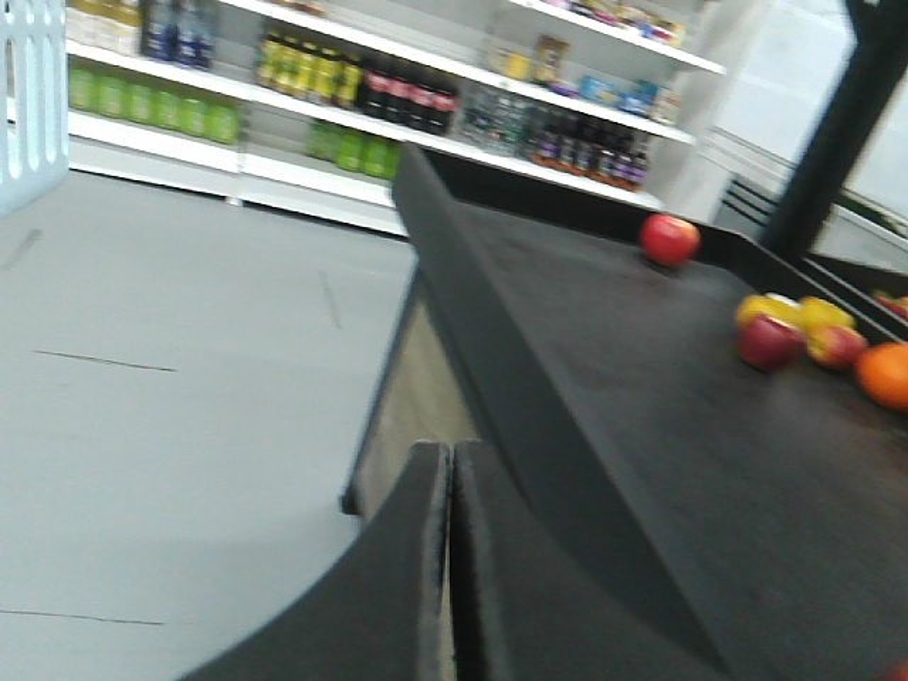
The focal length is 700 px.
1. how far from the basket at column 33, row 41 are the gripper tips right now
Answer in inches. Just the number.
15.0
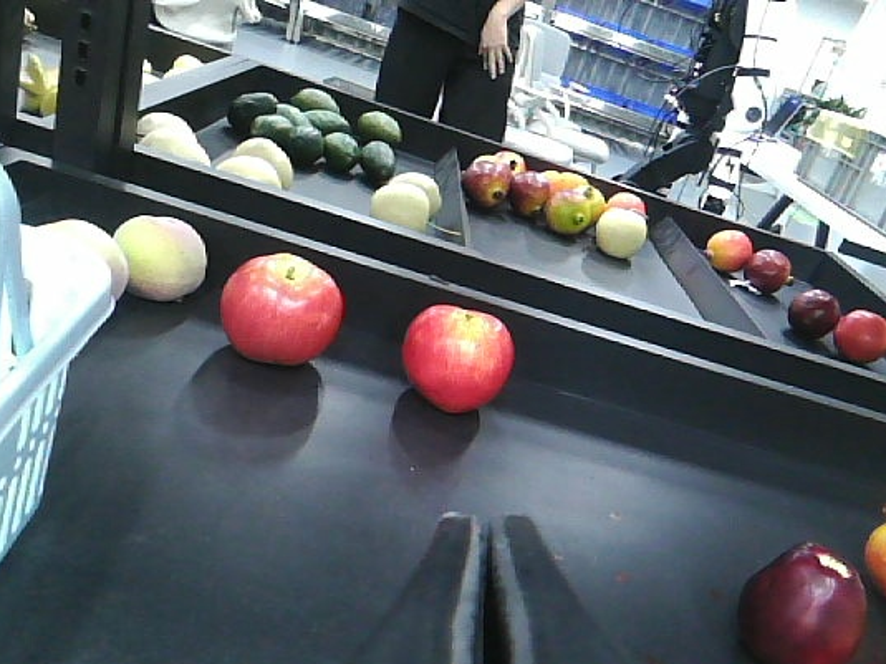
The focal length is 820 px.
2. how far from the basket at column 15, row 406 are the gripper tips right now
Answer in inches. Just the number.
10.5
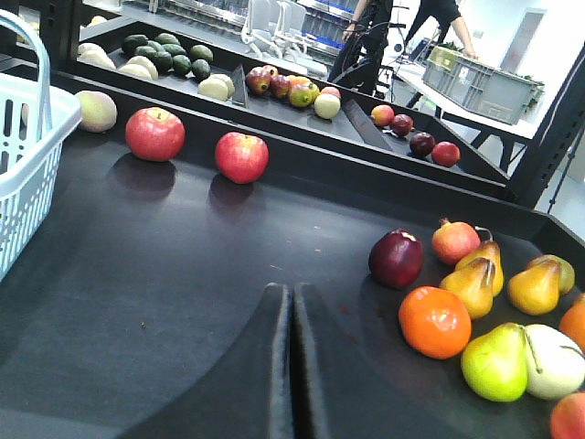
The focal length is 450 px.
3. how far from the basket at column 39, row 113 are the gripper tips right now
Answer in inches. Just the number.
14.7
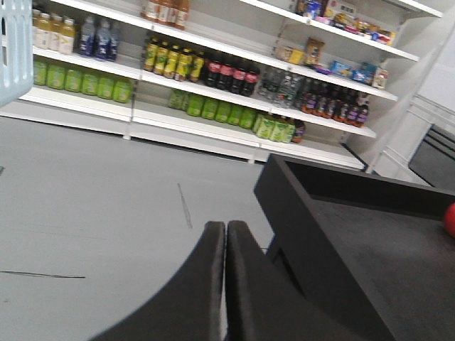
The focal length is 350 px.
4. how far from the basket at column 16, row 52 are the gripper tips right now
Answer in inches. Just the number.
14.5
